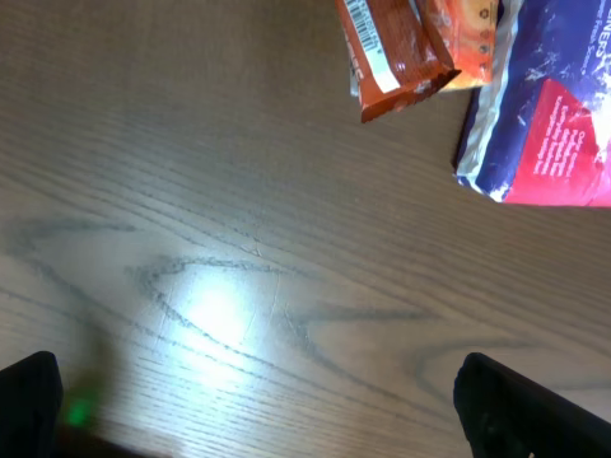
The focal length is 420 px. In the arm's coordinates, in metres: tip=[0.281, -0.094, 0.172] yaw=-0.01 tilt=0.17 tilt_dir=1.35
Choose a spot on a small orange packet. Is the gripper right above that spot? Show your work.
Small orange packet: pixel (404, 70)
Spot straight below the gripper: (245, 201)
Error right in the picture ≈ 0.077 m
Error up in the picture ≈ 0.077 m
Picture right, in the arm's axes = (cos(yaw), sin(yaw)) = (cos(-0.01), sin(-0.01)) = (1.000, -0.010)
Picture up, in the arm's axes = (-sin(yaw), cos(yaw)) = (0.010, 1.000)
Move = error right × picture right + error up × picture up = 0.077 × (1.000, -0.010) + 0.077 × (0.010, 1.000) = (0.078, 0.076) m
New position = tip + move = (0.281, -0.094) + (0.078, 0.076) = (0.359, -0.018) m
Distance to move = √(0.078² + 0.076²) = 0.109 m
Lined up (within 0.02 m)? 0.109 ≥ 0.02, so no
